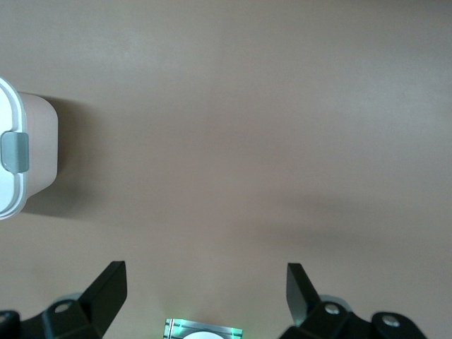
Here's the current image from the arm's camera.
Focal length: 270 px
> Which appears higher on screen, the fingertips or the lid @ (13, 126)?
the lid @ (13, 126)
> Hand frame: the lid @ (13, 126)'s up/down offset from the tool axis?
up: 98 mm
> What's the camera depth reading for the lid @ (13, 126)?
429 mm
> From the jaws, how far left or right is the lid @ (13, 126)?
left: 327 mm
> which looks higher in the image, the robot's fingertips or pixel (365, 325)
the robot's fingertips
